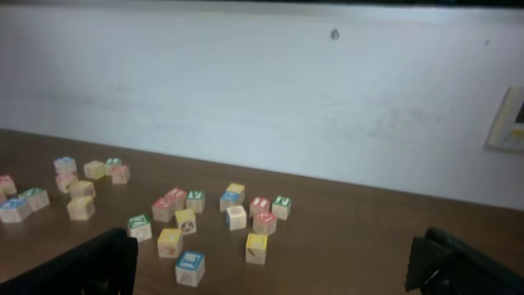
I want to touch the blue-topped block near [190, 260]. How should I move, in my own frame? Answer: Move the gripper 0.098 m left, 0.228 m down and 0.198 m forward.
